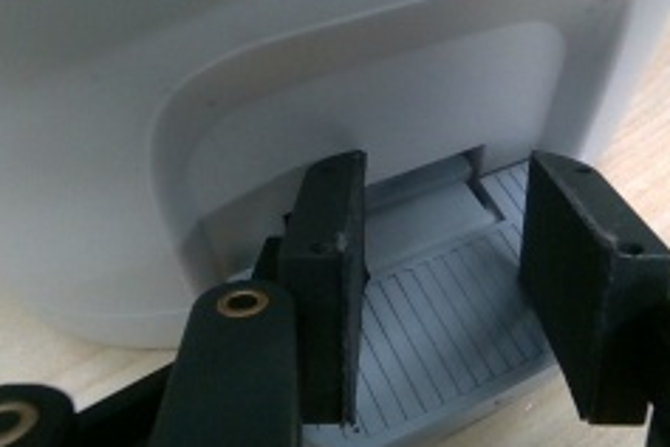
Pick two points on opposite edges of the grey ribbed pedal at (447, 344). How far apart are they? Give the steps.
Physical size ≈ 2.6 cm
Edges: (382, 269), (499, 404)
Size in the image = √((499 − 382)² + (404 − 269)²) = 179 px
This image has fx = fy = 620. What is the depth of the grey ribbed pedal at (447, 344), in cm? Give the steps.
Depth = focal length × physical size ÷ size in the image = 620 × 2.6 ÷ 179 = 9.0 cm
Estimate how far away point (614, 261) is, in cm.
7.0
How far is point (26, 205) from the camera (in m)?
0.079
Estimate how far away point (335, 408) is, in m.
0.076
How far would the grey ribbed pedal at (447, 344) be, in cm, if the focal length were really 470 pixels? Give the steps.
Depth = focal length × physical size ÷ size in the image = 470 × 2.6 ÷ 179 = 6.8 cm
